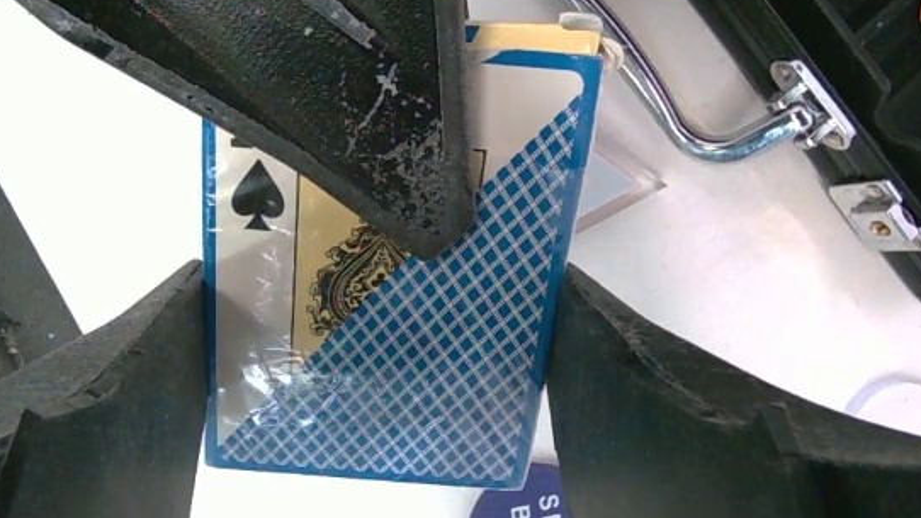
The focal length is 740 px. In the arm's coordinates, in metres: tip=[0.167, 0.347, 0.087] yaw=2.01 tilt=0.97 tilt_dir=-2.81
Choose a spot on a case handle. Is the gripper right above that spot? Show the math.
Case handle: at (632, 39)
Going straight down, the gripper lands at: (384, 275)
Gap right in the image ≈ 0.098 m
Gap up in the image ≈ 0.077 m
Image right, in the arm's axes = (cos(yaw), sin(yaw)) = (cos(2.01), sin(2.01)) = (-0.425, 0.905)
Image up, in the arm's axes = (-sin(yaw), cos(yaw)) = (-0.905, -0.425)
Move = gap right · image right + gap up · image up = 0.098 · (-0.425, 0.905) + 0.077 · (-0.905, -0.425) = (-0.111, 0.056) m
Goal = tip + move = (0.167, 0.347) + (-0.111, 0.056) = (0.056, 0.403) m
Distance to move = √((-0.111)² + 0.056²) = 0.124 m
Lined up (within 0.02 m)? 0.124 ≥ 0.02, so no
